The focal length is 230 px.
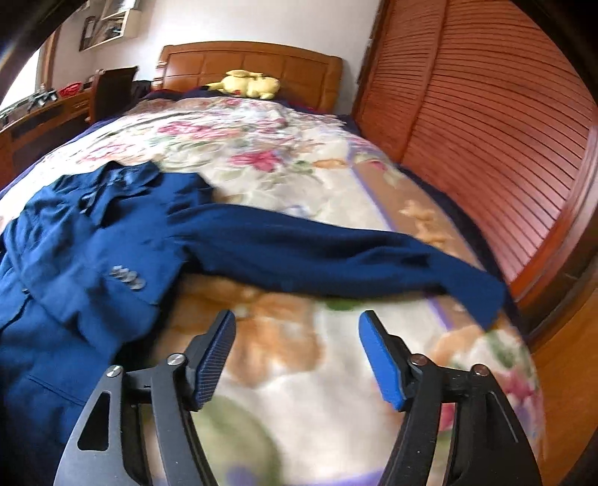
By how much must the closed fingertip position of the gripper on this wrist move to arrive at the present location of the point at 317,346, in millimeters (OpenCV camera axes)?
(18, 49, 73)

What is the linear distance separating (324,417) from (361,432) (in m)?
0.035

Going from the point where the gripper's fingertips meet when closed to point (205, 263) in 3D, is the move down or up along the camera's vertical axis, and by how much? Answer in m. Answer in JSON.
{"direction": "up", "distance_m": 0.029}

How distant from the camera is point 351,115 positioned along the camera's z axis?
4.035ft

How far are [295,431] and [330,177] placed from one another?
0.461 metres

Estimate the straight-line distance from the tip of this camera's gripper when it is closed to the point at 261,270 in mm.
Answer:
94

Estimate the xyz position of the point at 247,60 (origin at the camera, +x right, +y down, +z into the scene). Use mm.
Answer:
(-348, -1374, 1161)

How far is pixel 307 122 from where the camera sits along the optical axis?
1032 mm

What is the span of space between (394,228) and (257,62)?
1615 mm

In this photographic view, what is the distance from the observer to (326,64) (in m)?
1.236

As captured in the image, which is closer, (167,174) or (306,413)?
(306,413)

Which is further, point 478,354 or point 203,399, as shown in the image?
point 478,354

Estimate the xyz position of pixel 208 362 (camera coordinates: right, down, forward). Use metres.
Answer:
(-0.033, 0.040, 0.075)

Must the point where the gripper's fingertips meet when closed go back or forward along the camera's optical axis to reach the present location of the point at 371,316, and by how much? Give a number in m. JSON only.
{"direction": "back", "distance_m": 0.025}

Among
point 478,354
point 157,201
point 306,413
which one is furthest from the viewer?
point 157,201

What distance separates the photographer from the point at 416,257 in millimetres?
261

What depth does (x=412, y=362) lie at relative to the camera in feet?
0.229

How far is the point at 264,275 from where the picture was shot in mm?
217

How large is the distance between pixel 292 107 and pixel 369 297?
1417 millimetres

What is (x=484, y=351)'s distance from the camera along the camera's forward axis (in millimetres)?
190

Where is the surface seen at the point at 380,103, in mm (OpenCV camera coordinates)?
(437, -798, 963)

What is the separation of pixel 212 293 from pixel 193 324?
1.52 inches

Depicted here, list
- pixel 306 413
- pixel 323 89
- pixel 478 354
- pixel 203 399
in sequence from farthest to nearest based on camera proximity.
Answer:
pixel 323 89 > pixel 478 354 > pixel 306 413 > pixel 203 399

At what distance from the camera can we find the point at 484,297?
232mm

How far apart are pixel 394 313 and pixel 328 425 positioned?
0.471 feet

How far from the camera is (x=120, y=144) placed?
1.585 ft

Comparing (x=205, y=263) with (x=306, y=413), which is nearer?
(x=306, y=413)
